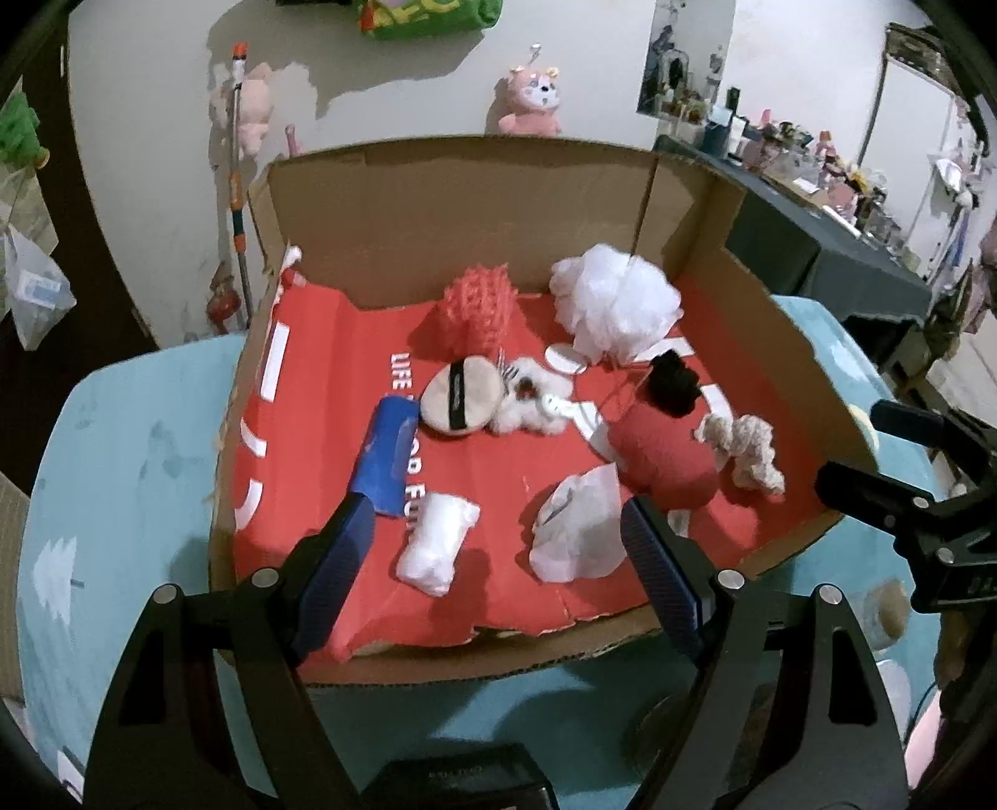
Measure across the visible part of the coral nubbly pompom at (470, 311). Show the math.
Actual size ≈ 4.6 cm
Edge pixels: (439, 313), (512, 310)
Apparent size = √((512 - 439)² + (313 - 310)²) = 73 px
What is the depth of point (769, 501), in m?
0.209
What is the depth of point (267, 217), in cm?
19.7
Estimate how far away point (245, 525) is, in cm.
14.0
